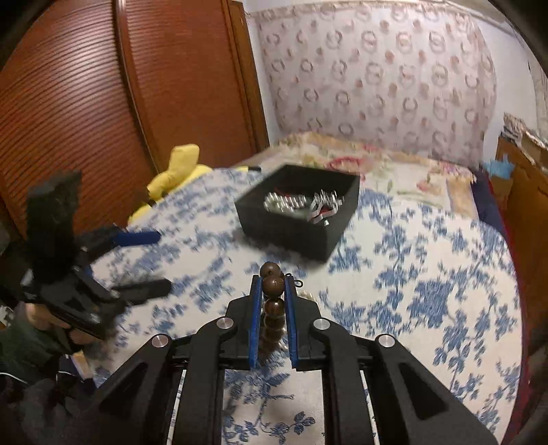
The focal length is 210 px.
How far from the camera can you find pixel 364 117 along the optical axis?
1.643 m

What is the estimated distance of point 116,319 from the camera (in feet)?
0.681

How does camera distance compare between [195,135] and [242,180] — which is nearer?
[242,180]

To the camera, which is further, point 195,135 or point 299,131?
point 299,131

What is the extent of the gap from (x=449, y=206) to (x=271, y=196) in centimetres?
84.2

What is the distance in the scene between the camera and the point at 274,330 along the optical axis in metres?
0.132

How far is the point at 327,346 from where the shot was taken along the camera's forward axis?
0.068m

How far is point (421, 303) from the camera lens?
0.170 m

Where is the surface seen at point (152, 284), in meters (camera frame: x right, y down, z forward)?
(-0.096, 0.042, 0.145)

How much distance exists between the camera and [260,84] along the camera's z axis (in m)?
1.877

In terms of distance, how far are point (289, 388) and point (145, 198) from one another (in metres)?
0.678

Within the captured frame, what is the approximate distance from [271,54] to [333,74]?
69.7 cm

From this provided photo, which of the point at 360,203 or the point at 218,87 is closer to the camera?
the point at 360,203

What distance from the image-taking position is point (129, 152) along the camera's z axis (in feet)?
2.351

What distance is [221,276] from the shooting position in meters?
0.248

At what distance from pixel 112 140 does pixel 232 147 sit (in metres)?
0.728

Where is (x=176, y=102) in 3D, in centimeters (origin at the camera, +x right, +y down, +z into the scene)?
(-45.8, -61.4, 79.5)
